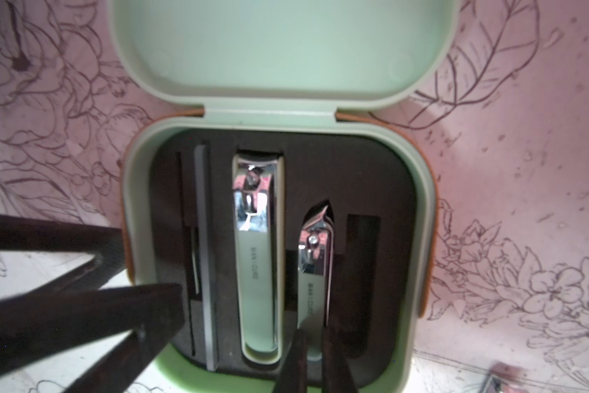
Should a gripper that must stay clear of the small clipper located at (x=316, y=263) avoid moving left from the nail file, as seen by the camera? No.
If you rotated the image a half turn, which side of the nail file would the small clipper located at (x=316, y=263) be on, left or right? Left.
